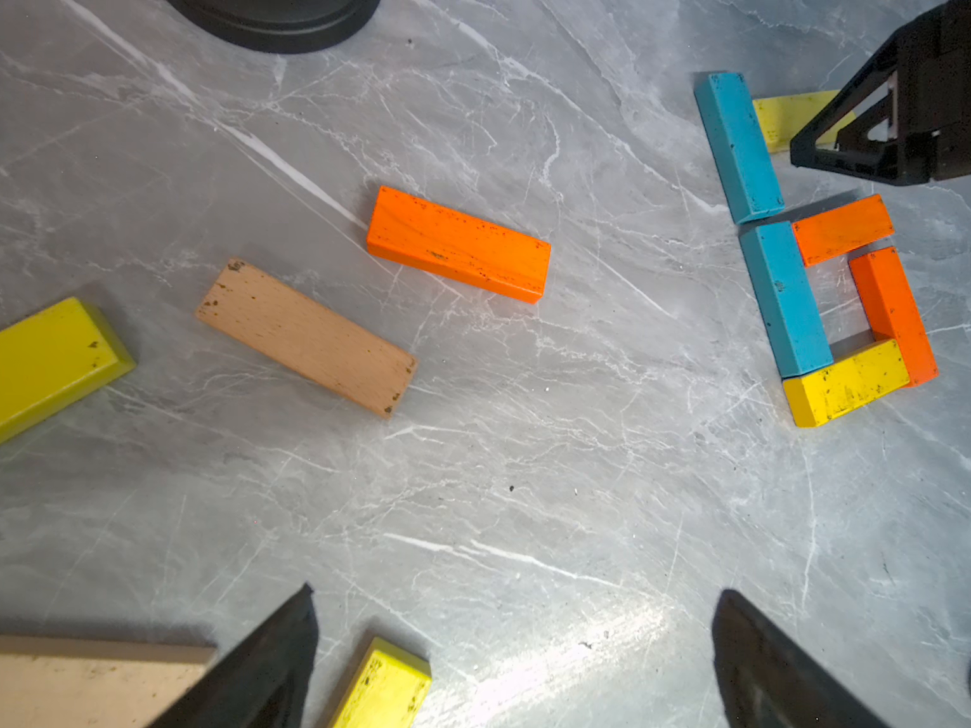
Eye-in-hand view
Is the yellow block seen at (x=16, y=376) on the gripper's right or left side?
The answer is left.
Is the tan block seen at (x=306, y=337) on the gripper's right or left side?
The answer is left.
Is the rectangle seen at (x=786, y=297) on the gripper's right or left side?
The answer is right.
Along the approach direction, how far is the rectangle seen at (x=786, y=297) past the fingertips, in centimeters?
Roughly 19.2 cm.
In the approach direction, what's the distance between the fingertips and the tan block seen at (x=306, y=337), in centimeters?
10.9 cm forward.
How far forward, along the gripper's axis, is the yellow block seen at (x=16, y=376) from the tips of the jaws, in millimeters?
Looks like 78 mm.
